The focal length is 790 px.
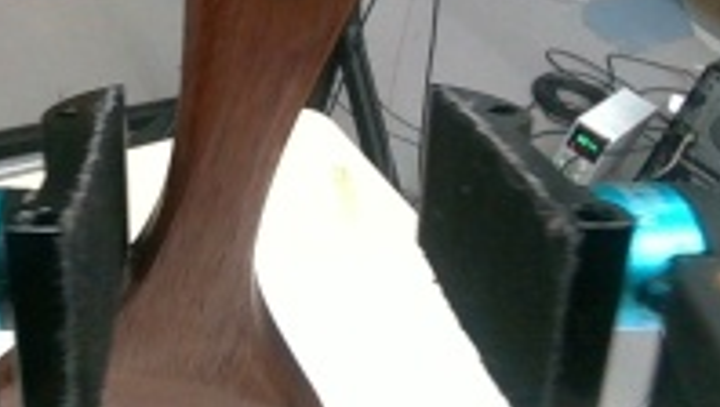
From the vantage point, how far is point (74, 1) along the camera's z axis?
5.650ft

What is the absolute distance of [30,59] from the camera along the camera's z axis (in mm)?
1538

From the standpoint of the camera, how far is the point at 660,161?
1599 millimetres

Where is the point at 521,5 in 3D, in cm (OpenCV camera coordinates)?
(43.4, -55.1, 226.9)

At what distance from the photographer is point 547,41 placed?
7.080 feet

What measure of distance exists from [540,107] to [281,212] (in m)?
1.460

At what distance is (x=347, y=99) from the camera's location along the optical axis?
1.570m

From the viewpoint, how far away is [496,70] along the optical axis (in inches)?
78.28

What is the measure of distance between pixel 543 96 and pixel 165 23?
89.2 centimetres

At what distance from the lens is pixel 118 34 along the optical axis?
1.681 meters

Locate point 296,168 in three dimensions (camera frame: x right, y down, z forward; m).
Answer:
(-0.049, -0.026, 0.592)

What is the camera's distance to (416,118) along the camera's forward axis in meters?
1.770

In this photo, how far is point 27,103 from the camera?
144.6 centimetres

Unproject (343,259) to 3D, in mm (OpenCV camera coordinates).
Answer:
(-13, 35, 518)
